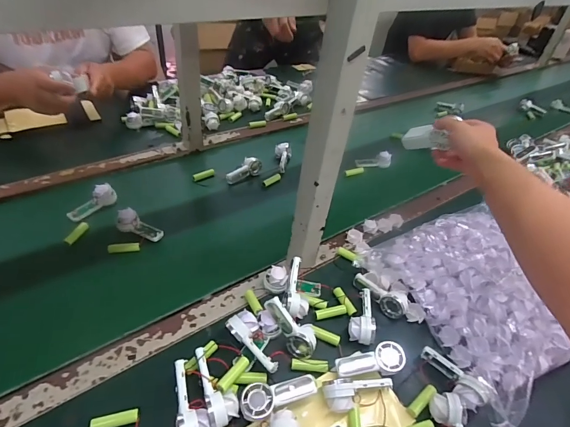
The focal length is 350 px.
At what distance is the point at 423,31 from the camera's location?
1.447m

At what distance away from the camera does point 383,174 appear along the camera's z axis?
89.1 centimetres

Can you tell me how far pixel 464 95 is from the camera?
1313mm

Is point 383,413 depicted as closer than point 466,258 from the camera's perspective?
Yes

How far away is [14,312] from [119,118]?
559 millimetres

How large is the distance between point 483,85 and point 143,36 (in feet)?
4.176

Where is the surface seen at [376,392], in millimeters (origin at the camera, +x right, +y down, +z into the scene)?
(123, 240, 464)

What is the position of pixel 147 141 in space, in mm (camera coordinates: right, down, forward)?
(-351, -185, 883)

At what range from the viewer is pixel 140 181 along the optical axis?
74.7cm

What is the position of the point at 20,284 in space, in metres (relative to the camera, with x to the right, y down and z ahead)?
(-0.406, 0.108, 0.531)

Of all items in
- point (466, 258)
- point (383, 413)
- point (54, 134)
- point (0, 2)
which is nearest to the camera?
point (0, 2)

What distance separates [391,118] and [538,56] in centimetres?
99.7

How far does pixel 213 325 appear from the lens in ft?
1.671

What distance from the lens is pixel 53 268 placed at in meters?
0.563

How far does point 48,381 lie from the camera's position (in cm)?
43.0

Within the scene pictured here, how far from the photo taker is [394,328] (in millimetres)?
552

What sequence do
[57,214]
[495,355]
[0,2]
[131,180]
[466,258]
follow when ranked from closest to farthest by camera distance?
1. [0,2]
2. [495,355]
3. [466,258]
4. [57,214]
5. [131,180]

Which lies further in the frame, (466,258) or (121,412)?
(466,258)

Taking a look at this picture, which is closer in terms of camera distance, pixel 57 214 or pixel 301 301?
pixel 301 301

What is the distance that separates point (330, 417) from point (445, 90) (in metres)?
1.296

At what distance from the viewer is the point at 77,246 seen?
0.597 meters

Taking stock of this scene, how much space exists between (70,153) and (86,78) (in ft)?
0.641

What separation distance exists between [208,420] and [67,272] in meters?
0.355
